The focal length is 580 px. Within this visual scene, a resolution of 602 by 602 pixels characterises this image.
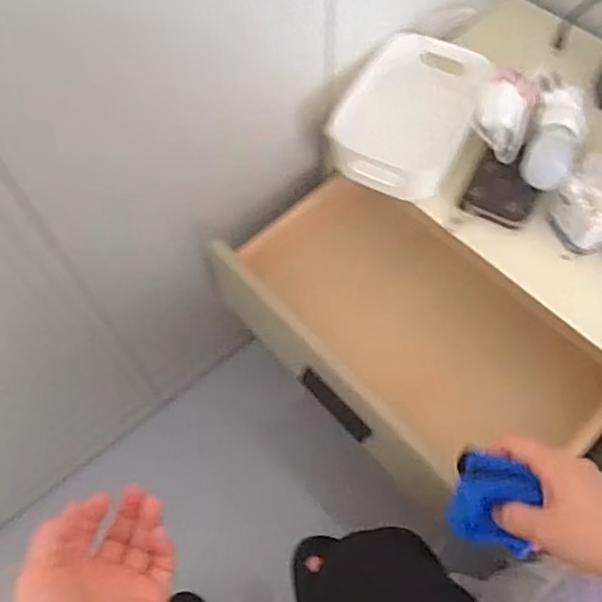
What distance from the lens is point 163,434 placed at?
3.832 feet

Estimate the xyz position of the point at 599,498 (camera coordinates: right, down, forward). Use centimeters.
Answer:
(20.1, 13.3, 40.7)

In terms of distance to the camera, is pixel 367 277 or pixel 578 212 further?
pixel 367 277

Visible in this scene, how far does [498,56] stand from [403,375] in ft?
1.57

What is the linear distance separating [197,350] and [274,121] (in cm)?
54.2

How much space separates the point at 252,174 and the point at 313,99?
0.12 metres

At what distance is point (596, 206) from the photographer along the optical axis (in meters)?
0.59

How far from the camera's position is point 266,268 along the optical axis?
2.329ft

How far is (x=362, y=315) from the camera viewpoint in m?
0.72

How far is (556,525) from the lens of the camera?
1.354 ft

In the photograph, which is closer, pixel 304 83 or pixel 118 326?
pixel 304 83

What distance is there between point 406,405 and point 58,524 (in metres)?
0.42

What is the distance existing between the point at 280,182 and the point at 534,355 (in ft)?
1.23

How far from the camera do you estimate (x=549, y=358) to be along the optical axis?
26.06 inches

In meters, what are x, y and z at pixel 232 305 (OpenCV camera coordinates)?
(-0.091, 0.005, 0.770)

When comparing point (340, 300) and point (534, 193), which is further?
point (340, 300)

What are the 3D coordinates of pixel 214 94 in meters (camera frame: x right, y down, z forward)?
(-0.099, -0.237, 0.652)

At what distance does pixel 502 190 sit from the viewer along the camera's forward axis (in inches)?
25.70

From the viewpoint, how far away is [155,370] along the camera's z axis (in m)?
1.01

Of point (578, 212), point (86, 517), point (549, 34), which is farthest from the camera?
point (549, 34)

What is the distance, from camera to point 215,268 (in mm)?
737

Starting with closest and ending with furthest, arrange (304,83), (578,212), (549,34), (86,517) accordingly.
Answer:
1. (86,517)
2. (578,212)
3. (304,83)
4. (549,34)
